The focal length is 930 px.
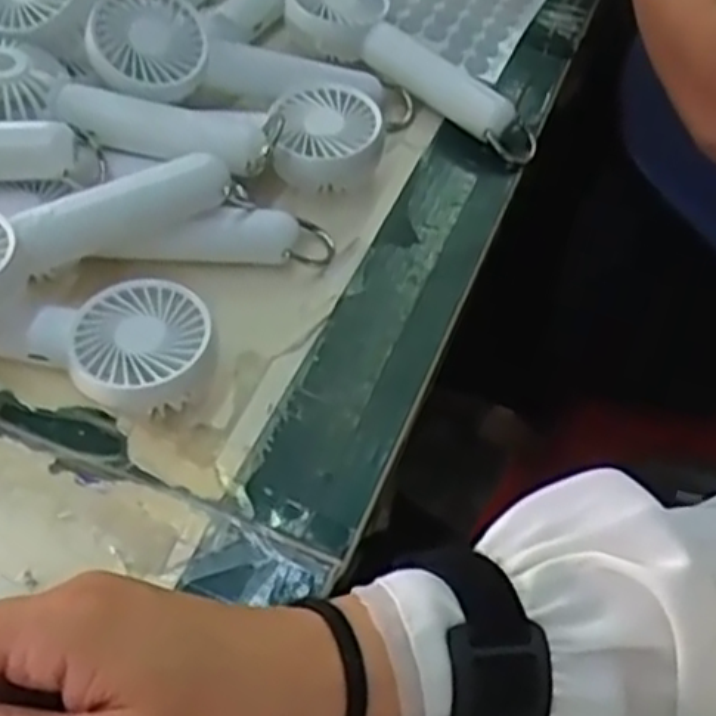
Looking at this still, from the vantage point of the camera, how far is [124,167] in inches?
16.78

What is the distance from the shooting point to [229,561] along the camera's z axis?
34.7 cm

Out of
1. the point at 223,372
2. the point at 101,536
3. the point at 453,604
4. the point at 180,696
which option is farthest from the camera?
the point at 223,372

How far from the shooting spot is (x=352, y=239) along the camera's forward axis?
1.432 ft

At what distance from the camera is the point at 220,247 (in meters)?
0.413

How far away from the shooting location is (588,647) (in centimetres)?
30.4

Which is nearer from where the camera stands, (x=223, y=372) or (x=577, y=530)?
(x=577, y=530)

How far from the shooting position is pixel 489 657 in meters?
0.294

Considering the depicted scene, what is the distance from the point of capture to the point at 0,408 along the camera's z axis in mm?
378

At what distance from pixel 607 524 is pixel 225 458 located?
14.9 centimetres

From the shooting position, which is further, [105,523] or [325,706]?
[105,523]

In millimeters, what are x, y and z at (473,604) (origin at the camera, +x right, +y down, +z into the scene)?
(38, 80, 304)

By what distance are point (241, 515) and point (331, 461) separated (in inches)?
1.65

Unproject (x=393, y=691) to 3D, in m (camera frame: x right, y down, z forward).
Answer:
(0.011, 0.102, 0.285)

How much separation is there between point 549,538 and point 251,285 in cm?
17.6

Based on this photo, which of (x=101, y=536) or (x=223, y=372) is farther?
(x=223, y=372)

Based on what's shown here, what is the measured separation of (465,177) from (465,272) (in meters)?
0.059

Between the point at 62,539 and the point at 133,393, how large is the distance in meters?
0.059

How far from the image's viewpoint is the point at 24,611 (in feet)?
0.856

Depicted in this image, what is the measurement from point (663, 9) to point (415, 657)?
13.97 inches

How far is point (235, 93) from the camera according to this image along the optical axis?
464mm

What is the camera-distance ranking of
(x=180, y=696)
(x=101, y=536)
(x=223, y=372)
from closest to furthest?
(x=180, y=696), (x=101, y=536), (x=223, y=372)

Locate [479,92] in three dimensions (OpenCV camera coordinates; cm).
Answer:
(6.3, -13.7, 47.5)
